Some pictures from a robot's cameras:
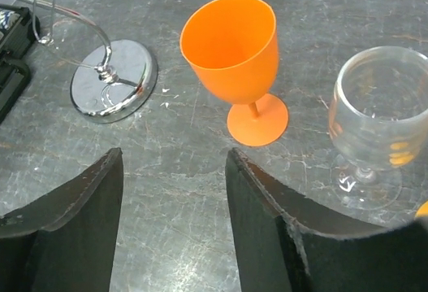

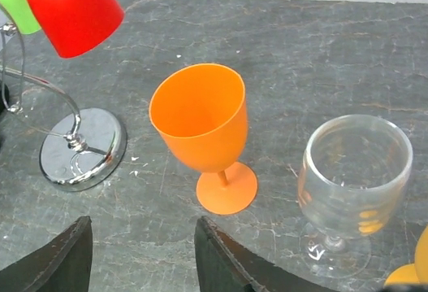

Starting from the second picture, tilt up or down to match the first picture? down
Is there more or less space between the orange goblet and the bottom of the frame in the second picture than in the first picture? less
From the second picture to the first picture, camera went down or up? down
